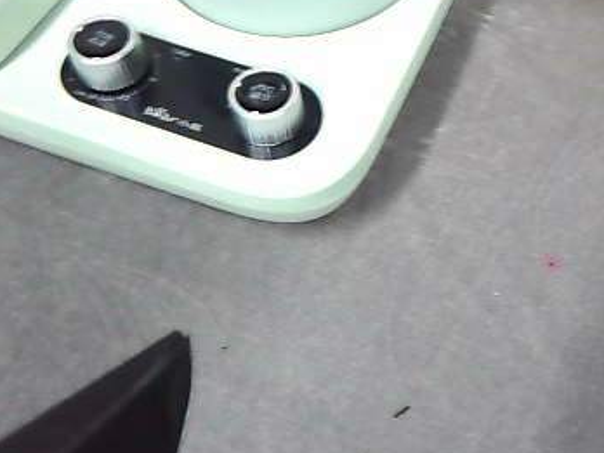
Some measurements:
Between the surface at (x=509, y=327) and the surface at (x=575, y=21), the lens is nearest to the surface at (x=509, y=327).
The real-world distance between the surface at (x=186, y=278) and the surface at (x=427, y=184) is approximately 13 cm.
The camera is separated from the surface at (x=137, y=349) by 38 cm.
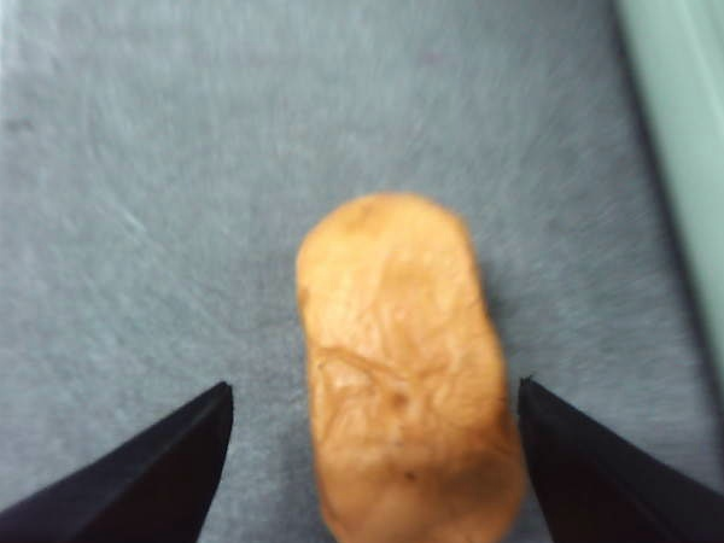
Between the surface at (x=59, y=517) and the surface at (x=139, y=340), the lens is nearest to the surface at (x=59, y=517).
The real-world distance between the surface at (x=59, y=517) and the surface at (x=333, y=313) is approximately 7 cm.
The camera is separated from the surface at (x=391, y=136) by 19 cm.
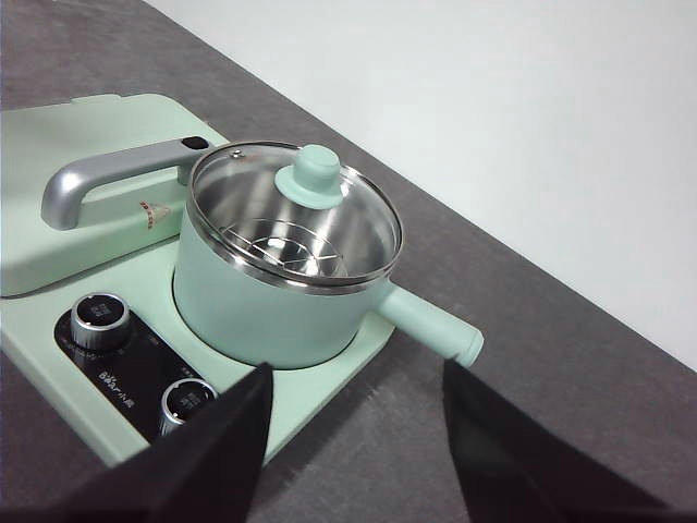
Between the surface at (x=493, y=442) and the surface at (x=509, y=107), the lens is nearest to the surface at (x=493, y=442).
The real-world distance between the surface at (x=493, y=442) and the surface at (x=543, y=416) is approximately 45 cm.
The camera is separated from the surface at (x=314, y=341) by 34 cm.
